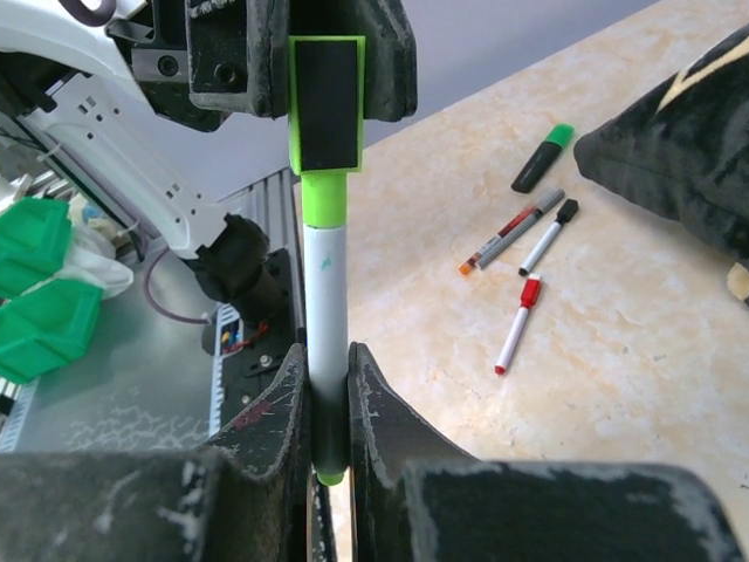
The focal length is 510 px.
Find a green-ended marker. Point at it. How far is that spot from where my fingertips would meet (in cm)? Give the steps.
Where the fingertips would meet: at (336, 354), depth ≈ 14.9 cm
Green-ended marker: at (327, 57), depth ≈ 8.6 cm
Forward = object depth − fingertip depth = 8.6 − 14.9 = -6.3 cm
Right of the fingertips ≈ 0.0 cm
Down from the fingertips ≈ -5.9 cm
Distance = √(forward² + right² + down²) = √((-6.3)² + 0.0² + (-5.9)²) = 8.6 cm
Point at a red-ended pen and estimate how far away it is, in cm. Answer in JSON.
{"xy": [534, 283], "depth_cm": 49.8}
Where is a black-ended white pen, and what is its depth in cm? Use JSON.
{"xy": [568, 210], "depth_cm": 53.8}
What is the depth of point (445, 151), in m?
0.714
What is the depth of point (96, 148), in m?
0.462
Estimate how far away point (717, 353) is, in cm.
39.8
